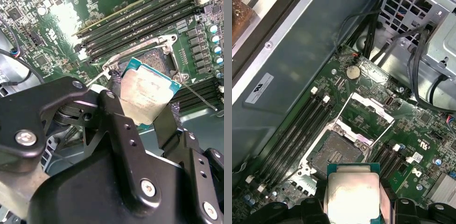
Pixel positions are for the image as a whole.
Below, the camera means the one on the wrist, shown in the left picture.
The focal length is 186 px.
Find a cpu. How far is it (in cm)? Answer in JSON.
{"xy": [147, 96], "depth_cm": 14.1}
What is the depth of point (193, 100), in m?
0.27
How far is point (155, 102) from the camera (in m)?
0.14
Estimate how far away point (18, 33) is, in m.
0.23
